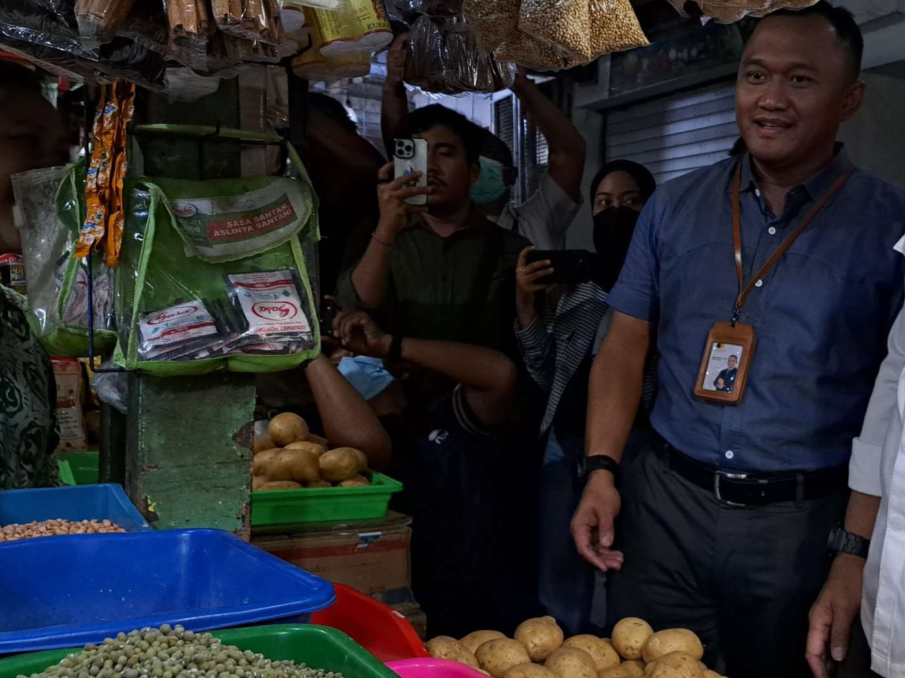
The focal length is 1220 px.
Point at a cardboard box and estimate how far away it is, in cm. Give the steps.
Location: (353, 555)
Endpoints: (252, 540), (410, 562)
Size in the image = √((410 − 252)² + (562 − 540)²) = 160 px
Real size ≈ 31.3 cm
Distance from the camera = focal length × real size / size in the image = 1220 × 31.3 / 160 = 238.7 cm
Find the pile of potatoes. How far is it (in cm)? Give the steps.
Location: (303, 460)
Endpoints: (253, 448), (365, 471)
Size in the image = √((365 − 253)² + (471 − 448)²) = 114 px
Real size ≈ 23.8 cm
Distance from the camera = focal length × real size / size in the image = 1220 × 23.8 / 114 = 254.7 cm
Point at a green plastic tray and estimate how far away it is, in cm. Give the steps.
Location: (323, 504)
Endpoints: (253, 514), (399, 492)
Size in the image = √((399 − 253)² + (514 − 492)²) = 148 px
Real size ≈ 29.0 cm
Distance from the camera = focal length × real size / size in the image = 1220 × 29.0 / 148 = 239.1 cm
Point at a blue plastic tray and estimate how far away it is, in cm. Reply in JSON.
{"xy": [17, 508], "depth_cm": 178.9}
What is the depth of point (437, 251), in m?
3.321
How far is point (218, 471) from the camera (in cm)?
189.4
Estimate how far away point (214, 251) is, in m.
1.823
